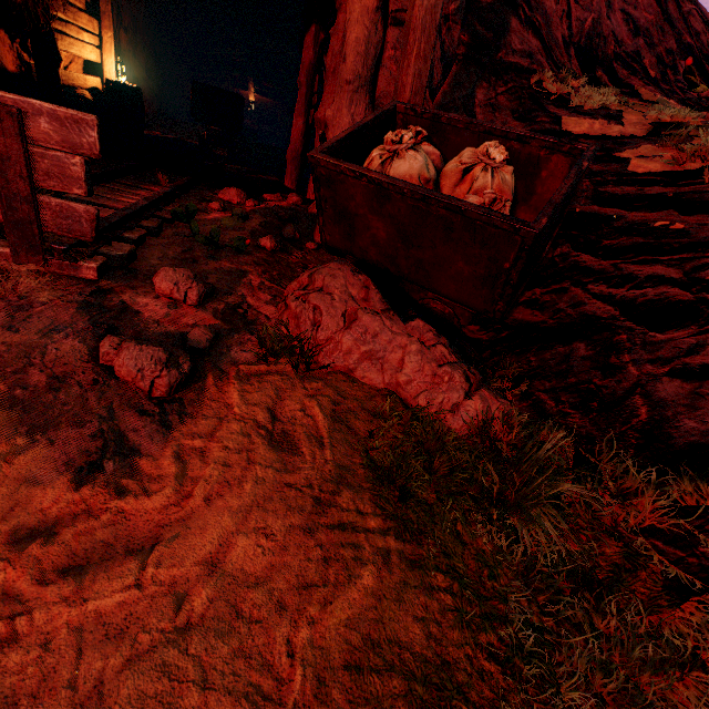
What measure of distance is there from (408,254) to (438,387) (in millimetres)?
890

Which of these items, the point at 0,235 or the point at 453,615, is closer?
the point at 453,615

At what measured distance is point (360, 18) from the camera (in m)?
3.62

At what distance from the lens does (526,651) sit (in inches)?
49.5

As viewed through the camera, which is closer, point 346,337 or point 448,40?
point 346,337

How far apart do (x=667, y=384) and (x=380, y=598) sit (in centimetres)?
182

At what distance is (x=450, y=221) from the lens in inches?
77.8

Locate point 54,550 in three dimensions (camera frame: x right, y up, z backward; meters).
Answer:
(-1.06, -0.69, -1.26)

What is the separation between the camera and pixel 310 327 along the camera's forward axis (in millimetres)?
2318

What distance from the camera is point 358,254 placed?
264cm

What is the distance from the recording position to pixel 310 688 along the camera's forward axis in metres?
1.10

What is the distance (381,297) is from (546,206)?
41.9 inches

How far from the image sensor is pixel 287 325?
241cm

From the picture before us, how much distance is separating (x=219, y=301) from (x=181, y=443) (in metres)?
1.15

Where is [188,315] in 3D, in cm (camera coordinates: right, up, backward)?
(-109, 26, -232)

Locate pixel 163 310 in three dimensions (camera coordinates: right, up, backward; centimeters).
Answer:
(-123, 28, -229)

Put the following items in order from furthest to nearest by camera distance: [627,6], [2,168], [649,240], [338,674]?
1. [627,6]
2. [649,240]
3. [2,168]
4. [338,674]

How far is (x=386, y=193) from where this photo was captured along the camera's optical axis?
6.92 ft

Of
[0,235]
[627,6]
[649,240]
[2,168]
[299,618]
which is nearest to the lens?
[299,618]

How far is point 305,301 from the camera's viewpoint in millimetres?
2371

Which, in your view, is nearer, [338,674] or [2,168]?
[338,674]

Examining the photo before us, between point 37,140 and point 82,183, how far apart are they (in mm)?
241

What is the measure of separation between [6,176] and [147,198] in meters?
1.67
